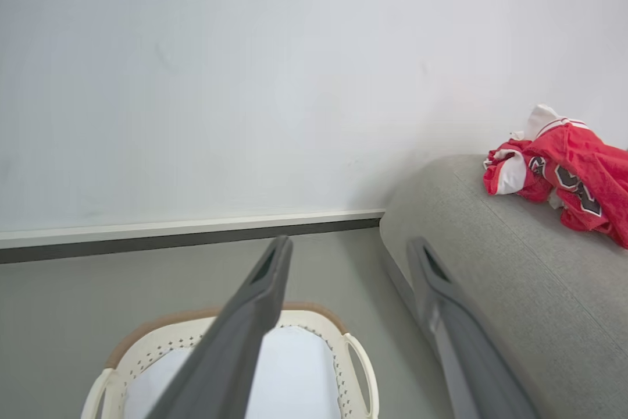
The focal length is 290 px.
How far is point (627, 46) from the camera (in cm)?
72.3
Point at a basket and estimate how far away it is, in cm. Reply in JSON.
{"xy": [174, 332], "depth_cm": 36.1}
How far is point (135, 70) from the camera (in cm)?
35.6
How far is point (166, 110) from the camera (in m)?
0.406
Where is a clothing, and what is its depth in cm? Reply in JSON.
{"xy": [554, 156], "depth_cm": 39.6}
